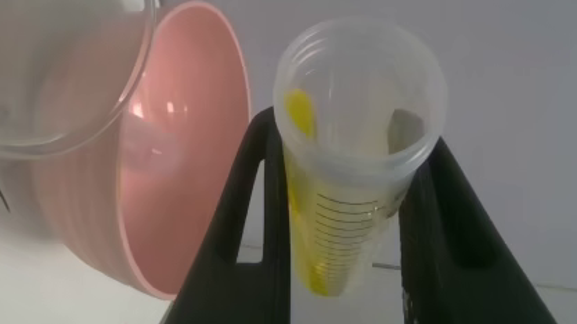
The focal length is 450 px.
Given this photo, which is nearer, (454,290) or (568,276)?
(454,290)

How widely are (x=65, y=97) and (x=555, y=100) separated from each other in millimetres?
295

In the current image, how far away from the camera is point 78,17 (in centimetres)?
23.7

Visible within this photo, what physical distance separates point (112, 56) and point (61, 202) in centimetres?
6.2

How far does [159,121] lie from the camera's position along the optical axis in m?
0.28

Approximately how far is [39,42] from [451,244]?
0.21 m

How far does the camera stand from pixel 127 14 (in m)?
0.28

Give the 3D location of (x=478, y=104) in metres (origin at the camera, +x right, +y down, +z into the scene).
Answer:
(0.133, -0.040, 0.309)

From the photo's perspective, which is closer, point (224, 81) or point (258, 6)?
point (224, 81)

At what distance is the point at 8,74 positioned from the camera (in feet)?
0.66

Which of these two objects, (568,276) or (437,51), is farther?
(568,276)

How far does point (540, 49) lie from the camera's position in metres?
0.28

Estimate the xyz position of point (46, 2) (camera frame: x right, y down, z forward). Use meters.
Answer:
(-0.117, -0.077, 0.216)

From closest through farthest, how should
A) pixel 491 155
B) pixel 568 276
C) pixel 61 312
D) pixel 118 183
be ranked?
pixel 118 183 < pixel 61 312 < pixel 491 155 < pixel 568 276

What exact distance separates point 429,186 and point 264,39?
0.24 m

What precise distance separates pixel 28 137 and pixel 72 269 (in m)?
0.10

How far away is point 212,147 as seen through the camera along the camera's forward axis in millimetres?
295

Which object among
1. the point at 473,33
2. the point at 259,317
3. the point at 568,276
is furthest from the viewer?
the point at 568,276

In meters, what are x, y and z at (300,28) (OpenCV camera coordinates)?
(0.009, -0.092, 0.305)

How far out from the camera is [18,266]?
21.9cm

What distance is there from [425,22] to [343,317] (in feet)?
1.06

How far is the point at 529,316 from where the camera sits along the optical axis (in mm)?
70

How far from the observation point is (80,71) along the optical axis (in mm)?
183
